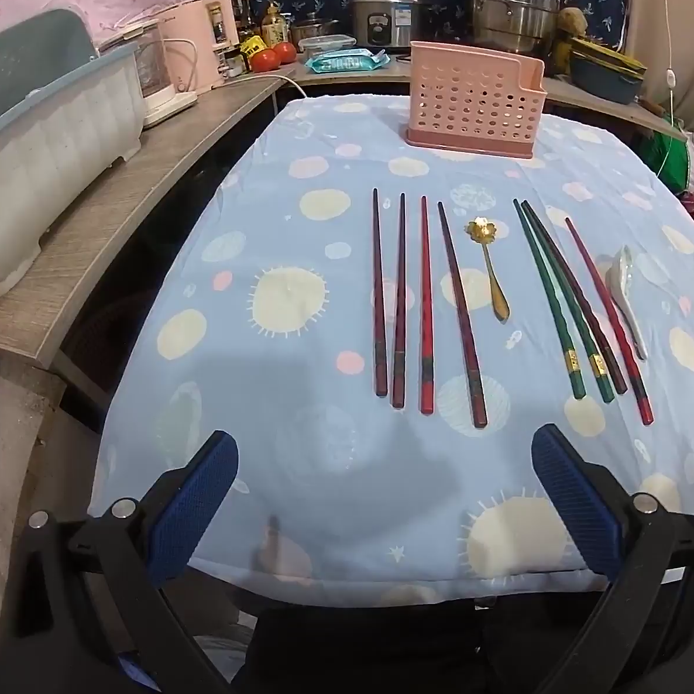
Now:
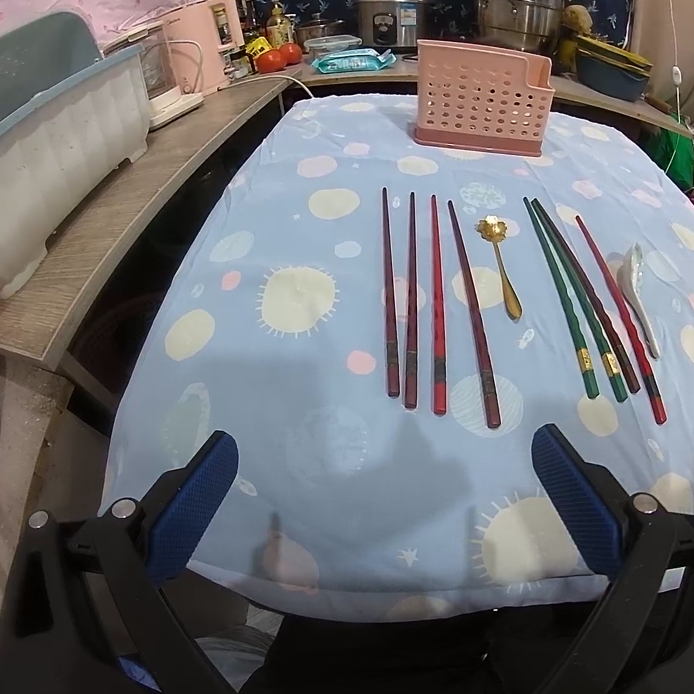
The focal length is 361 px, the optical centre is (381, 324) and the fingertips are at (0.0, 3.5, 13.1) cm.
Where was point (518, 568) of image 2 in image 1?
[501, 563]
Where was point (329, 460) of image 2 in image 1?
[319, 459]
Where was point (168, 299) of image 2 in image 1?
[160, 299]
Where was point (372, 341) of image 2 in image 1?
[361, 341]
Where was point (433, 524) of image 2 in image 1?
[424, 520]
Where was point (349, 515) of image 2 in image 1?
[339, 512]
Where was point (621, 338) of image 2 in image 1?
[608, 340]
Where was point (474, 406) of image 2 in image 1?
[462, 406]
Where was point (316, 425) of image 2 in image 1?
[306, 424]
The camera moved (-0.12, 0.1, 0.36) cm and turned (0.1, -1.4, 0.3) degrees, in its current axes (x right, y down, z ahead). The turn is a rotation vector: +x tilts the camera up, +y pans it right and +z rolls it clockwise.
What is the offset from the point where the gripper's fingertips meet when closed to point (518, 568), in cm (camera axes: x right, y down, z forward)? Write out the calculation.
In image 1: (501, 563)
Lens distortion: too large to triangulate
Depth by eye ≈ 15.7 cm
Right of the camera ≈ 7.7 cm
Down from the camera ≈ 13.7 cm
From the fingertips = (right, down, depth) − fingertips = (7.7, 13.7, 15.7) − (0.0, 3.5, 13.1) = (7.7, 10.2, 2.6) cm
Would the fingertips close on that exact spot? no
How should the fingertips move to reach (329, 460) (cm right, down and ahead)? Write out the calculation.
In image 1: (319, 459)
Lens distortion: small
With the camera's turn undone = (319, 459) rotated by (-0.1, 1.4, -0.3) degrees = (329, 459)
Disparity in y = 459 − 460 = -1 px, too small to triangulate
Depth by eye ≈ 20.2 cm
Right of the camera ≈ -3.1 cm
Down from the camera ≈ 8.1 cm
From the fingertips = (right, down, depth) − fingertips = (-3.1, 8.1, 20.2) − (0.0, 3.5, 13.1) = (-3.1, 4.6, 7.1) cm
Would the fingertips close on that exact spot? no
